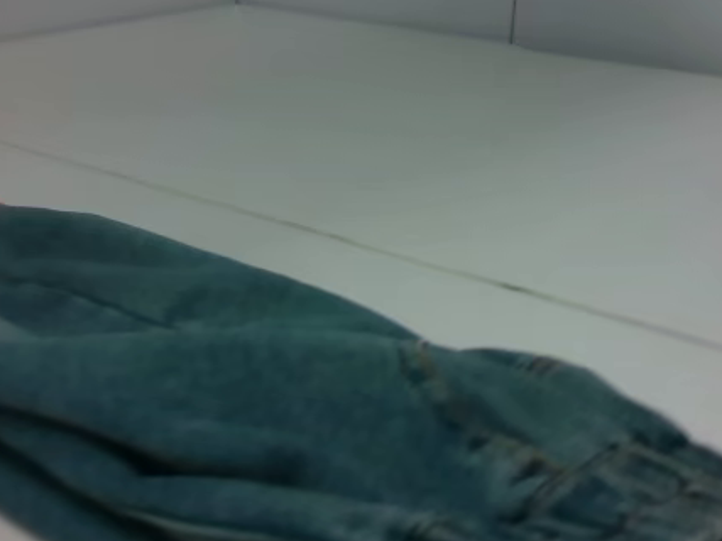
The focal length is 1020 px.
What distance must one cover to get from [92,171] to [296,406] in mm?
407

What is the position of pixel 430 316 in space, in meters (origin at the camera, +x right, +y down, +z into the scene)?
(0.033, 0.022, 0.480)

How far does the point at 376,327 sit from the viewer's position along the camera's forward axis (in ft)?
1.39

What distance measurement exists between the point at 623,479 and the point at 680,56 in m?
0.81

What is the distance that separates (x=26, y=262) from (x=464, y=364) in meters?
0.25

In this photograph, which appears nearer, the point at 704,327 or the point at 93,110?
the point at 704,327

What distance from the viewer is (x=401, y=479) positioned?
294 millimetres

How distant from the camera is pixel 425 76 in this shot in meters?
0.98

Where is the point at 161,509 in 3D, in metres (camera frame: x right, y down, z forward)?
(-0.057, 0.068, 0.294)

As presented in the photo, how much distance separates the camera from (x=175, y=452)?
30.2 cm

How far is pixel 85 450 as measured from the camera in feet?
1.04

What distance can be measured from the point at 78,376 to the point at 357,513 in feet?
0.35

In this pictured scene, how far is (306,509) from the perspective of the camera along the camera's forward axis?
27.6 centimetres

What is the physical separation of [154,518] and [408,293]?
0.23 meters

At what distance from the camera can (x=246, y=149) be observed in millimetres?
736

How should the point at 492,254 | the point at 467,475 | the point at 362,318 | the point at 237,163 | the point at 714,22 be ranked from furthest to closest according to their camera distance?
1. the point at 714,22
2. the point at 237,163
3. the point at 492,254
4. the point at 362,318
5. the point at 467,475

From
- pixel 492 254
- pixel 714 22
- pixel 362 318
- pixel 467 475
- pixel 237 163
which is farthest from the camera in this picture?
pixel 714 22

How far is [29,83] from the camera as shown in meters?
0.90

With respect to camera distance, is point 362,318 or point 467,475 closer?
point 467,475

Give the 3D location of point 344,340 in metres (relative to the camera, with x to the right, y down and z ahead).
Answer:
(-0.006, 0.023, 0.336)

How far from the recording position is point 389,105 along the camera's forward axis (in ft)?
2.85

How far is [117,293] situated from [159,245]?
35 mm
